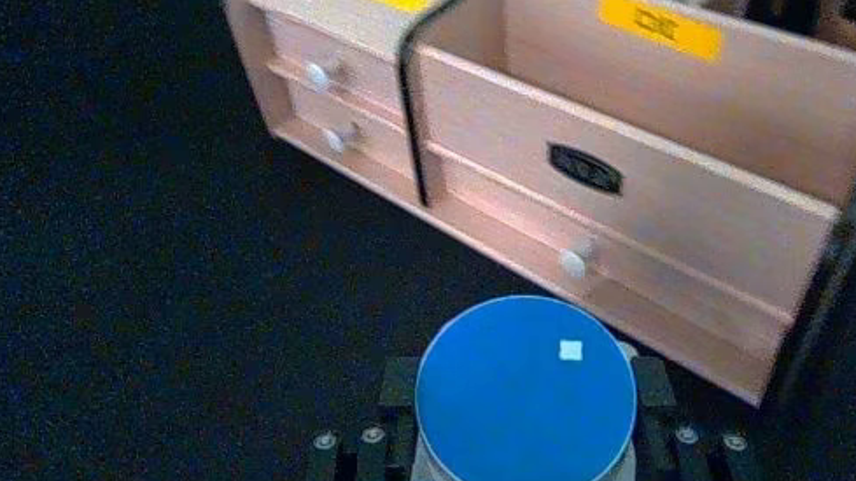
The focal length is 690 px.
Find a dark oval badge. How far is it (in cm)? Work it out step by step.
Location: (573, 163)
Endpoints: (549, 151), (620, 186)
Size in pixels = sqrt((620 - 549)^2 + (186 - 151)^2) = 79 px
Physical size ≈ 2.9 cm
Depth = focal length * physical size / size in pixels = 690 * 2.9 / 79 = 25.3 cm
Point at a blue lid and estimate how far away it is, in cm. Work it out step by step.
Location: (526, 390)
Endpoints: (417, 399), (634, 399)
Size in pixels = 634 - 417 = 217 px
Physical size ≈ 4.4 cm
Depth = focal length * physical size / size in pixels = 690 * 4.4 / 217 = 14.0 cm
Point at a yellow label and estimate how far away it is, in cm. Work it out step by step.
Location: (694, 37)
Endpoints: (598, 2), (721, 48)
Size in pixels = sqrt((721 - 598)^2 + (48 - 2)^2) = 131 px
Physical size ≈ 5.1 cm
Depth = focal length * physical size / size in pixels = 690 * 5.1 / 131 = 26.9 cm
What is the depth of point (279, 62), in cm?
34.7
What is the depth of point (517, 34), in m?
0.310
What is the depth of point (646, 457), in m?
0.137
